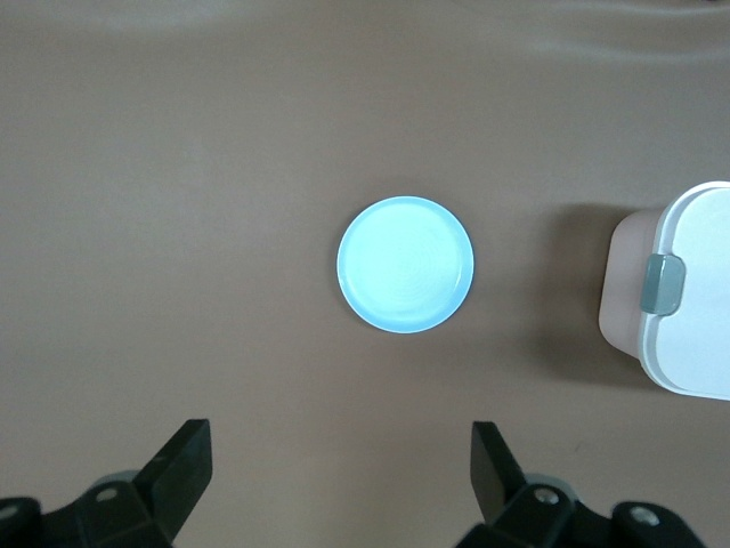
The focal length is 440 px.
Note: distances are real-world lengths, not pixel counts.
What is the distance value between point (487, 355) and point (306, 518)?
357 millimetres

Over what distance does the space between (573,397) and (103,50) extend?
2.660ft

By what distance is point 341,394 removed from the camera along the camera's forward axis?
63.2 cm

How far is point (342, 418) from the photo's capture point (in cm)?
63.5

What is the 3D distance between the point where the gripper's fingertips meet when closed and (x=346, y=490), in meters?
0.540

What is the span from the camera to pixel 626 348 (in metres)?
0.559

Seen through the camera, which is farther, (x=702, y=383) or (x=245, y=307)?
(x=245, y=307)

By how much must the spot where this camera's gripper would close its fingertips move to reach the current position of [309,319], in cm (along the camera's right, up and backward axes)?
(-7.3, 0.6, -45.7)

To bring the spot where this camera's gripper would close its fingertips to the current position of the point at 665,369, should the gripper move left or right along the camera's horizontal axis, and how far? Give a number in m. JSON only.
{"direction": "right", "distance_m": 0.338}

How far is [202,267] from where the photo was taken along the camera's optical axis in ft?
2.001

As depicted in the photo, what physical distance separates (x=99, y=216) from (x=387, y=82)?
43.2 cm

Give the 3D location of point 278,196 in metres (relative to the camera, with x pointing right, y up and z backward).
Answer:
(-0.123, 0.112, -0.606)

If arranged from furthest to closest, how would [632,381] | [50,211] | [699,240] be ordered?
1. [632,381]
2. [50,211]
3. [699,240]

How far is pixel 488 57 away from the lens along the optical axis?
600 mm

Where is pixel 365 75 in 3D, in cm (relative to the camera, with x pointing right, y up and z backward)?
(-0.4, 27.5, -59.6)

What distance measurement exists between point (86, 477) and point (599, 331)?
2.524 feet

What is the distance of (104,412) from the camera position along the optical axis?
2.039ft

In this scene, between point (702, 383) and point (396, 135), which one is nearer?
point (702, 383)

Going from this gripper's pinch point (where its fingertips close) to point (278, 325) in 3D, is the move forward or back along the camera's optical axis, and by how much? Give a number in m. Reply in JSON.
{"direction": "forward", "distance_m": 0.457}

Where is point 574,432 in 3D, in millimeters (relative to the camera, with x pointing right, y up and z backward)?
(304, -226, -649)

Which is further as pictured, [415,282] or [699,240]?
[415,282]

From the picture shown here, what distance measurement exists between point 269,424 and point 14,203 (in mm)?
460

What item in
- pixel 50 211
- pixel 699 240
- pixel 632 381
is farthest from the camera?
pixel 632 381

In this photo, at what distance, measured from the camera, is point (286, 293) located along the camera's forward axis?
0.618m

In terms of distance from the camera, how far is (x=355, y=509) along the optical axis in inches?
25.47

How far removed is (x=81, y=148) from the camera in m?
0.591

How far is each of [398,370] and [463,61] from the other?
17.22 inches
